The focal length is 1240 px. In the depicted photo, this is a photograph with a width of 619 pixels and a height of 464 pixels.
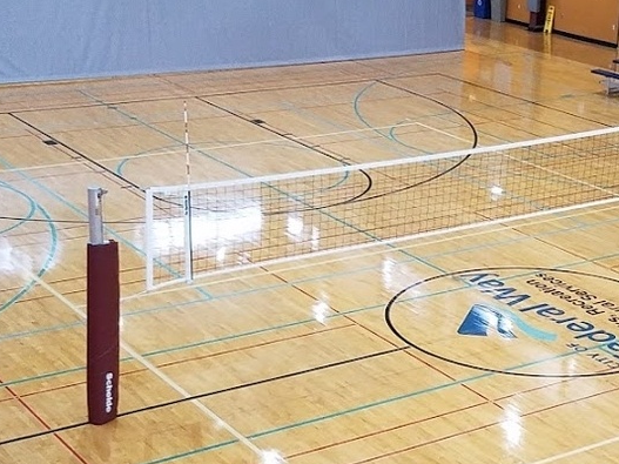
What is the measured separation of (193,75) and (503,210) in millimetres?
10629

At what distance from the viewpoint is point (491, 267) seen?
14.2 metres

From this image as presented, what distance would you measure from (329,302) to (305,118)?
29.9 feet

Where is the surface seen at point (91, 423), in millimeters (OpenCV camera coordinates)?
(-1811, 1597, 10419)

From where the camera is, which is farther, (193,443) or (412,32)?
(412,32)

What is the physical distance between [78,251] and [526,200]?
6187mm

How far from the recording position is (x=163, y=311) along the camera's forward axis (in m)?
12.9

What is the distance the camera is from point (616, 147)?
20.5m

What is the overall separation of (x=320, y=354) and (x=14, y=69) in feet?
46.8

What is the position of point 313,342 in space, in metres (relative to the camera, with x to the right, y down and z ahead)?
(0.04, 1.08, 12.08)

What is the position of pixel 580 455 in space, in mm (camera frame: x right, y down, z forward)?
(2211, 1818, 9881)

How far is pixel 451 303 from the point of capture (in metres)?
13.0

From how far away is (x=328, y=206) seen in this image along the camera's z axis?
16.5 m

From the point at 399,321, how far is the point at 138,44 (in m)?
14.2

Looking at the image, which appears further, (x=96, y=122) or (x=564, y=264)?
(x=96, y=122)

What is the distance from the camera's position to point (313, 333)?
12.3 m

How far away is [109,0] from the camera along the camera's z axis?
2488 cm

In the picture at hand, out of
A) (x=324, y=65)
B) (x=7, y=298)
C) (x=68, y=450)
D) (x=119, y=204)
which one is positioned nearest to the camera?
(x=68, y=450)

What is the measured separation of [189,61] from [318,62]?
2949 mm

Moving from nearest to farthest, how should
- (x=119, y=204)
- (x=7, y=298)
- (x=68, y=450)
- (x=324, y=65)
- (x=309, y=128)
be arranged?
(x=68, y=450), (x=7, y=298), (x=119, y=204), (x=309, y=128), (x=324, y=65)

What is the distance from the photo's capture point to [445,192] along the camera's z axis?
1739 cm

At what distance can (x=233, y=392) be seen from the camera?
11007mm

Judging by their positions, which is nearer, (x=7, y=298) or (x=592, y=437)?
(x=592, y=437)
